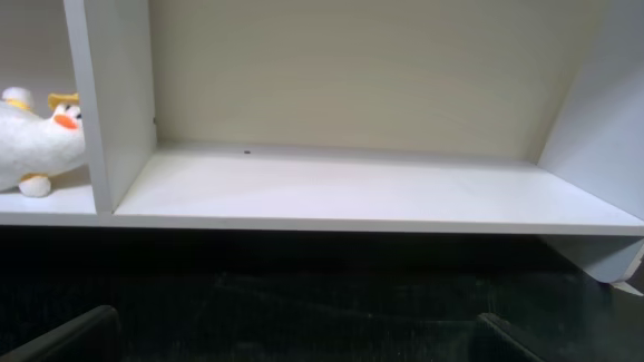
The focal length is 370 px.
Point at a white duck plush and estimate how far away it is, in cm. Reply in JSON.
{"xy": [9, 148], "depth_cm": 28.6}
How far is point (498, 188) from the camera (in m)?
0.421
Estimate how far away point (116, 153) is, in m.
0.302
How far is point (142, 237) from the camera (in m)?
0.445
